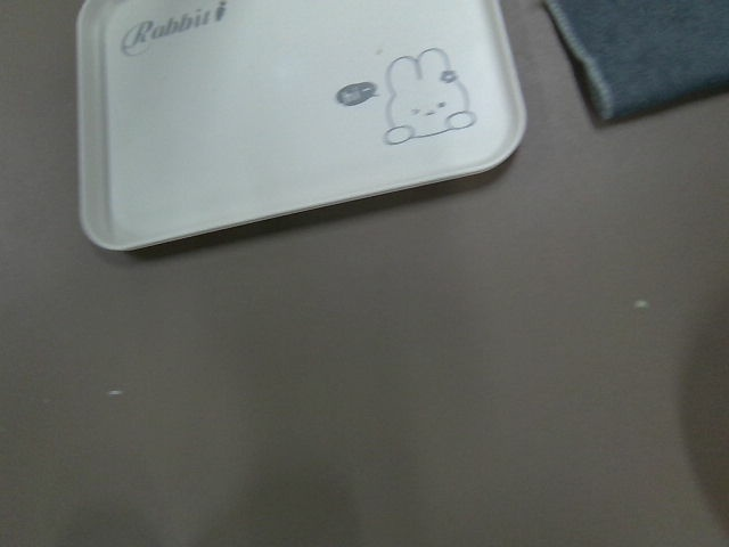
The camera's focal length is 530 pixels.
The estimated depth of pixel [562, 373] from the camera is 30.8 cm.
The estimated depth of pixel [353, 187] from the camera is 35.1 cm.
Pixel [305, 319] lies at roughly 34.0 cm from the camera.
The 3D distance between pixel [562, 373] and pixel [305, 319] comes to 15.9 cm.
